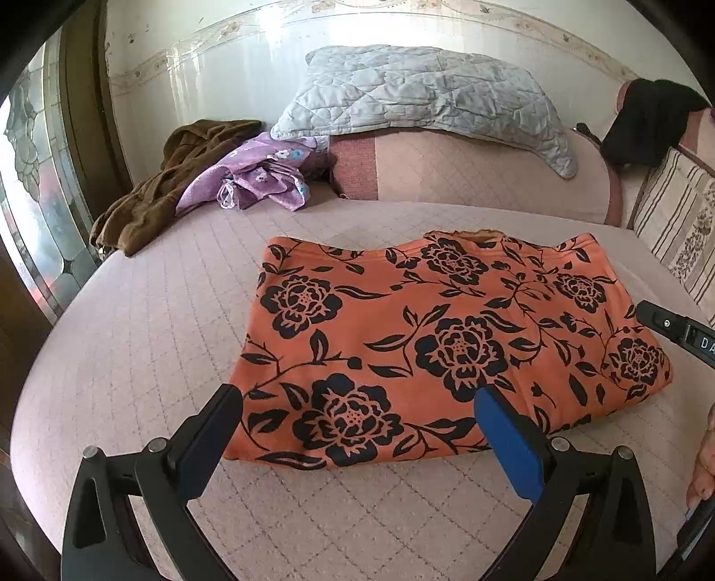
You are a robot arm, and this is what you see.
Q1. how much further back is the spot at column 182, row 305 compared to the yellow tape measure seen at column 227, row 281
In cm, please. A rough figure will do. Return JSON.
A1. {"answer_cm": null}

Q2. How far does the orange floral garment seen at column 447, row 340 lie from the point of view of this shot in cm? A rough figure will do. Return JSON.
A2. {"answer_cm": 21}

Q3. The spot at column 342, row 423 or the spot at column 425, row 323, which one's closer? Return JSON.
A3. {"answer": "spot at column 342, row 423"}

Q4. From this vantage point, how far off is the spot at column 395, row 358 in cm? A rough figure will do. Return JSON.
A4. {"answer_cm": 20}

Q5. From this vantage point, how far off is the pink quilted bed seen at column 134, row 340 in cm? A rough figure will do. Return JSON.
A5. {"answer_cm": 26}

